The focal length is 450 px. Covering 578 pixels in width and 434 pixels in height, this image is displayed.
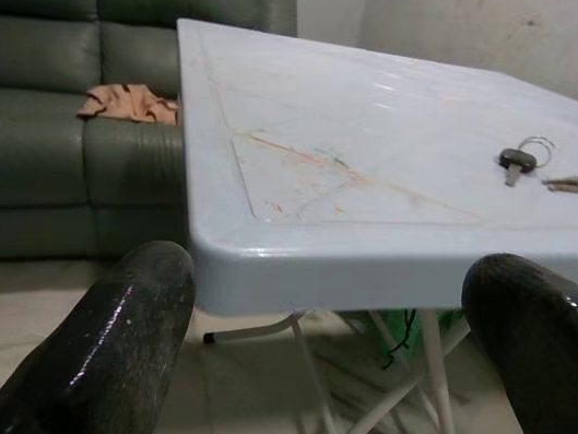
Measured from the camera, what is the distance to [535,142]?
50.4 cm

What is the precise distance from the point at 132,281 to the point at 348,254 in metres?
0.170

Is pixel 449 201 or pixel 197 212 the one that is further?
pixel 449 201

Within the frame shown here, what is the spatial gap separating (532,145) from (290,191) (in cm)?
34.2

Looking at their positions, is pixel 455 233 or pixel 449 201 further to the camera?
pixel 449 201

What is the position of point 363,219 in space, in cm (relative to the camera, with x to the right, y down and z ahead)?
(4.7, 0.2, 27.8)

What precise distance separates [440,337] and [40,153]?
900mm

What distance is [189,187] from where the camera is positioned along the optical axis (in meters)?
0.272

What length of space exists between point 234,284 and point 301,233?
0.049 metres

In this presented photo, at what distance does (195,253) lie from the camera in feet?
0.740

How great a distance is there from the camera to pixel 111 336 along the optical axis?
0.210 ft

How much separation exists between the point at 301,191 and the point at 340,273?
79 millimetres

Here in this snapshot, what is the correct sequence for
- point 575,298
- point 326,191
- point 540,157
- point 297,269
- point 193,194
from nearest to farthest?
point 575,298
point 297,269
point 193,194
point 326,191
point 540,157

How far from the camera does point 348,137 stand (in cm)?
41.6

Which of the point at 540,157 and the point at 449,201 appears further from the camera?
the point at 540,157

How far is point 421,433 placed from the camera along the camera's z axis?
0.947 m

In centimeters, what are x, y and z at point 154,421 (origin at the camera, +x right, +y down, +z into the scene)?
(-2.4, 3.7, 7.9)

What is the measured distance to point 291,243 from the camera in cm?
23.6

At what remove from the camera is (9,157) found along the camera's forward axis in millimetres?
966

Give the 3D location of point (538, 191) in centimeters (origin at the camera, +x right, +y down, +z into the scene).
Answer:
(21.6, -2.2, 37.6)

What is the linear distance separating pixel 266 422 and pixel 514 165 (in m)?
0.741

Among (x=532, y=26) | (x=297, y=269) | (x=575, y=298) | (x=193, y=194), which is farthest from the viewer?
(x=532, y=26)

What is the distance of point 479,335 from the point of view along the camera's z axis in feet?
0.309
